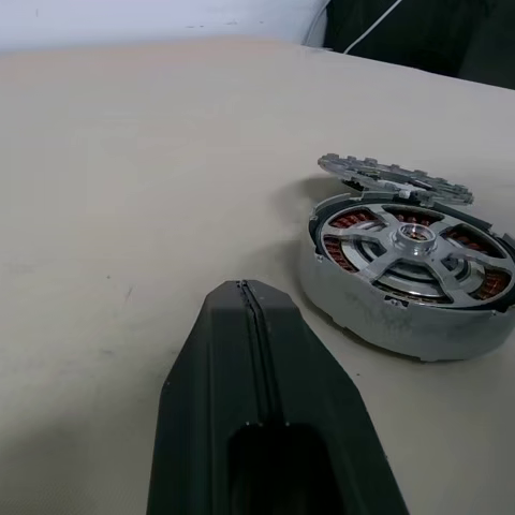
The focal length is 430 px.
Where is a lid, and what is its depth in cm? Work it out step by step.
Position in the image: (371, 176)
Edge pixels: (319, 163), (472, 199)
Apparent size = √((472 - 319)² + (199 - 163)²) = 157 px
Real size ≈ 8.4 cm
Depth = focal length · real size / apparent size = 430 · 8.4 / 157 = 23.0 cm
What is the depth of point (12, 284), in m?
0.18
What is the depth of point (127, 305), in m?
0.17
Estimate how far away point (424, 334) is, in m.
0.15
